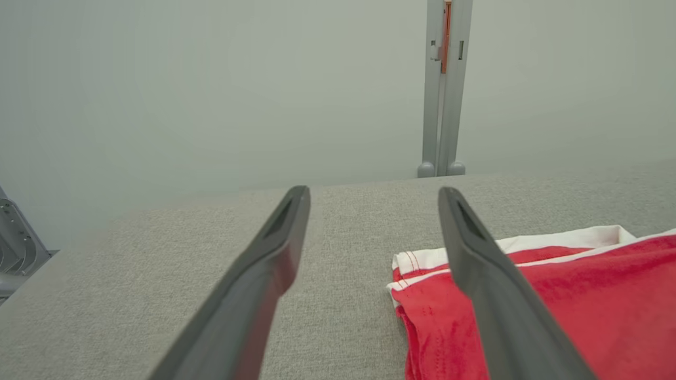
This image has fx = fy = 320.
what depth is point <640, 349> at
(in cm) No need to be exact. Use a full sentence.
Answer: The camera is separated from point <640, 349> by 16 cm.
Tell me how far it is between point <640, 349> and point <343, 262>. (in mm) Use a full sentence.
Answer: The vector from point <640, 349> to point <343, 262> has a length of 209 mm.
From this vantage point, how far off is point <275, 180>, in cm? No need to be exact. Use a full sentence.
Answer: Measured from the camera, point <275, 180> is 75 cm away.
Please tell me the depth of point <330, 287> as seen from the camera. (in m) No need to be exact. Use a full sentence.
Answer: Point <330, 287> is at a depth of 0.27 m.
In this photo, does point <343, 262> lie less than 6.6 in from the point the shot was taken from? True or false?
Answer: false
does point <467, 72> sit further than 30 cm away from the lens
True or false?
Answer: true
